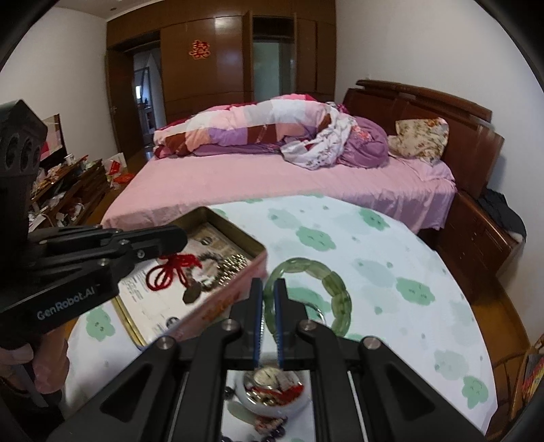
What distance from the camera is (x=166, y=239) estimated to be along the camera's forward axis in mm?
128

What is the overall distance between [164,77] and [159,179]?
2.52m

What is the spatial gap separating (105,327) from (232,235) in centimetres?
23.6

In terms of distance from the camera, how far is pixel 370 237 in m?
0.33

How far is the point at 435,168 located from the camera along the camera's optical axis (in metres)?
0.93

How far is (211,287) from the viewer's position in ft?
0.87

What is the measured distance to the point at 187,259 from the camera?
0.535ft

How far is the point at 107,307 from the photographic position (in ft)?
0.71

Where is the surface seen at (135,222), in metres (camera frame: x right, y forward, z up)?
(-0.509, 0.706, 0.040)

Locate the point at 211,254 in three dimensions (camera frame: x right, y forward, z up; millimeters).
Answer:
(-80, 302, -33)

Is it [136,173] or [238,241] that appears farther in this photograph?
[136,173]

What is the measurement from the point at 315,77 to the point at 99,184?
3219 millimetres

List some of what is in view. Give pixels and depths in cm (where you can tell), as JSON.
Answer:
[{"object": "pink bed", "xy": [272, 180], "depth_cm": 83.9}, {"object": "pendant", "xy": [192, 293], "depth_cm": 25.5}, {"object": "green jade bracelet", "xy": [337, 289]}, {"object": "cloud-print tablecloth", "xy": [374, 258], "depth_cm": 29.2}, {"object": "pink tin box", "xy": [235, 292], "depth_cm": 24.0}]

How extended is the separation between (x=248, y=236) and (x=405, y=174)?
1114 mm

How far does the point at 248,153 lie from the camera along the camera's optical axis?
109.6 cm

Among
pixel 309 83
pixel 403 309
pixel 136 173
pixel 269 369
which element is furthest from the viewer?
pixel 309 83

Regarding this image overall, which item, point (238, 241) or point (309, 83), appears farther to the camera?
point (309, 83)

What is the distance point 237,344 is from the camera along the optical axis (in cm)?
7.2
